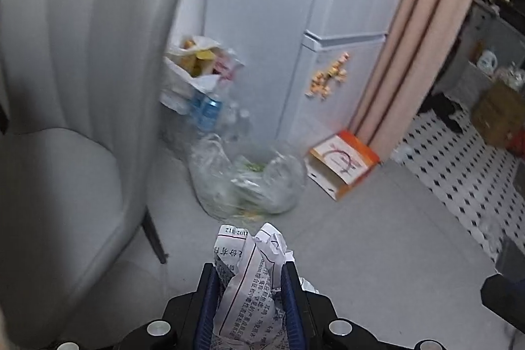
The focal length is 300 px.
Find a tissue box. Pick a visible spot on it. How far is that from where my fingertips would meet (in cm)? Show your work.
Where the fingertips would meet: at (246, 274), depth: about 13.1 cm
Tissue box: at (339, 163), depth: about 113.6 cm
Ahead = object depth - fingertip depth = 113.6 - 13.1 = 100.5 cm
Right of the fingertips: about 35.8 cm
Down from the fingertips: about -15.9 cm
Straight-line distance = sqrt(ahead^2 + right^2 + down^2) = sqrt(100.5^2 + 35.8^2 + (-15.9)^2) = 107.9 cm
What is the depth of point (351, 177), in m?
1.101
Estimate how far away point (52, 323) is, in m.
0.362
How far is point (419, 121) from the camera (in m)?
1.696
